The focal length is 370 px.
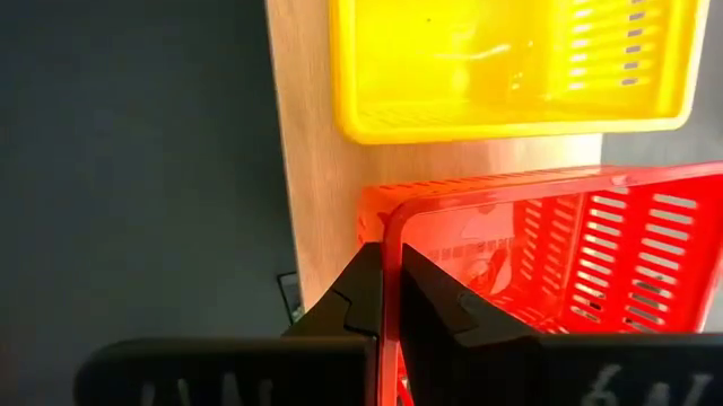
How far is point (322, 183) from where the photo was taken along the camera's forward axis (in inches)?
6.90

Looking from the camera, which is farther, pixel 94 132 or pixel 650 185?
pixel 94 132

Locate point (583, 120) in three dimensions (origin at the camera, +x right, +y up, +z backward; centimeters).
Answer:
(8.6, 3.2, -14.1)

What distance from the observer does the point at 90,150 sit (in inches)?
10.50

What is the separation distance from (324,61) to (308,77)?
0.033 feet

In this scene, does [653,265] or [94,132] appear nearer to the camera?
[653,265]

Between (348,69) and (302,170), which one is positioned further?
(302,170)

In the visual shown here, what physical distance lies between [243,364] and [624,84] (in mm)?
205

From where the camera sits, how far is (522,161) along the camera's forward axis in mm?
213

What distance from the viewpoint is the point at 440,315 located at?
0.215 feet

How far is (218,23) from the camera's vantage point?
0.913 ft

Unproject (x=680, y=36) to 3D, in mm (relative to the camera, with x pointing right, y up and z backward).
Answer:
(132, 69, -151)

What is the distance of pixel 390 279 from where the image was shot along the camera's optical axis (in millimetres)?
89

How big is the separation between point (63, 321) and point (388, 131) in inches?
12.21

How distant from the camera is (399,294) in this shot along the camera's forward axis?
0.296ft

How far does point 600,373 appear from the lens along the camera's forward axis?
36 mm

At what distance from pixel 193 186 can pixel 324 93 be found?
17.5 centimetres

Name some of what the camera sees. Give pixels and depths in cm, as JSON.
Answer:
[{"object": "small red perforated plastic basket", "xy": [531, 271], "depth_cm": 19.5}]
